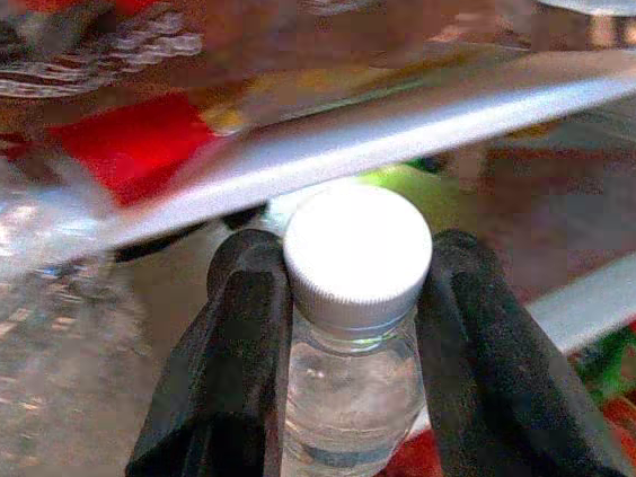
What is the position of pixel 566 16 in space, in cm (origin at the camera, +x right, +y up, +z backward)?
(6.7, 6.0, -12.1)

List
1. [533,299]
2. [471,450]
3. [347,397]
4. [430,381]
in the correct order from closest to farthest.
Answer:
[471,450]
[430,381]
[347,397]
[533,299]

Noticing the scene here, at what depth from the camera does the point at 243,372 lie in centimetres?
6.0

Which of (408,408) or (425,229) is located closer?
(425,229)

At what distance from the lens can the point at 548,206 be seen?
366 mm

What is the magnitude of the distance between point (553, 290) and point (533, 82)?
0.174 meters

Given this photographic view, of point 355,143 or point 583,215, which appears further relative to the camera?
point 583,215

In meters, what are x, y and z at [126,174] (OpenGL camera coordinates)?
(-0.042, 0.014, -0.101)

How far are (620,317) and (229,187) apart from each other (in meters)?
0.244

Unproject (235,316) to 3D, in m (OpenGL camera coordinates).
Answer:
(-0.012, -0.011, -0.068)

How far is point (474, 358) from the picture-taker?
2.50 inches

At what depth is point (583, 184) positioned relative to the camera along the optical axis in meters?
0.386

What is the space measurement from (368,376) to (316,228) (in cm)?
4.0

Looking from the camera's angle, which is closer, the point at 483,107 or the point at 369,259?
the point at 369,259

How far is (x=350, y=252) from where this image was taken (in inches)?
3.28

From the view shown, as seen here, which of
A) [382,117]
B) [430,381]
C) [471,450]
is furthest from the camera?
[382,117]

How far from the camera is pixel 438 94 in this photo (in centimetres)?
15.1

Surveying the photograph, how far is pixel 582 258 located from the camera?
1.006ft

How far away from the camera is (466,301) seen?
7.0cm

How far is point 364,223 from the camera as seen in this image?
0.088 meters

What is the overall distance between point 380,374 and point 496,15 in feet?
0.300

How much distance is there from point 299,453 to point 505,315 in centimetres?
8.7
